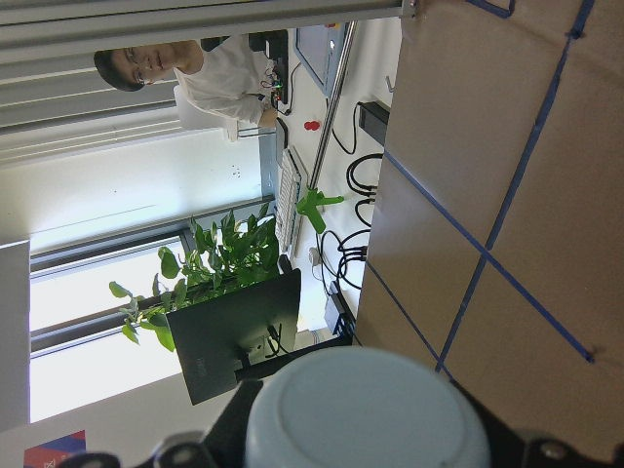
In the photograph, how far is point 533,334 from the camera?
50.5 cm

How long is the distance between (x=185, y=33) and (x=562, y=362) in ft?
1.676

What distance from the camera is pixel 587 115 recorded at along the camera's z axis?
380 millimetres

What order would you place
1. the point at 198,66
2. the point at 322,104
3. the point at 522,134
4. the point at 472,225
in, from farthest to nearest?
the point at 198,66 → the point at 322,104 → the point at 472,225 → the point at 522,134

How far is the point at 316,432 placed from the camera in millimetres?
107

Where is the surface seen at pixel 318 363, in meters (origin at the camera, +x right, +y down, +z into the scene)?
(0.001, 0.037, 0.129)

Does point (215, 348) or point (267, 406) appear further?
point (215, 348)

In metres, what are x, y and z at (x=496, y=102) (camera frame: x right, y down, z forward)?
(0.188, -0.135, 0.467)

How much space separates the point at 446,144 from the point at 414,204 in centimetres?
12.1

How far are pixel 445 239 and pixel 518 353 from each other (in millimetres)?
167

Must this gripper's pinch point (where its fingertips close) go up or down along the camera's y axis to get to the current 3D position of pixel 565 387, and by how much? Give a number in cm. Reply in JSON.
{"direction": "down", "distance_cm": 10.6}

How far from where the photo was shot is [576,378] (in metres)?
0.464

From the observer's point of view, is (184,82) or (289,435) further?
(184,82)

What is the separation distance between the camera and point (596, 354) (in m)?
0.435

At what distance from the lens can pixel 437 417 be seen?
0.111 metres

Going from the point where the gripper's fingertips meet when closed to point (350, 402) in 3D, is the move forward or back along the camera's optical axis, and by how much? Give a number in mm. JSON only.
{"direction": "back", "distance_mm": 45}

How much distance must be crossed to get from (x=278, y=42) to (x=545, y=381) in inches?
38.37

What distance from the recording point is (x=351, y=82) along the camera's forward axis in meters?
0.880

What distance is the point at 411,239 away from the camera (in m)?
0.692

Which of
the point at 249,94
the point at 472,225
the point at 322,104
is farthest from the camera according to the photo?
the point at 249,94

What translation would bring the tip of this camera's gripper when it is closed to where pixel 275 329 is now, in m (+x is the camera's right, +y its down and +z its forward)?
(-0.111, 0.186, 1.001)

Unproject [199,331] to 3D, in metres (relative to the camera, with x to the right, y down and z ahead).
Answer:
(-0.260, 0.220, 1.027)

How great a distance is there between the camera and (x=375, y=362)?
0.130m

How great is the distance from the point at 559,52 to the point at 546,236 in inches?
6.81

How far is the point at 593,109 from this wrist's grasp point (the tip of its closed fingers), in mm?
345

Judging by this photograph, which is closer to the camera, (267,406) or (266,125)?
(267,406)

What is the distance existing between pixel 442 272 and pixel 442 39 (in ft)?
0.999
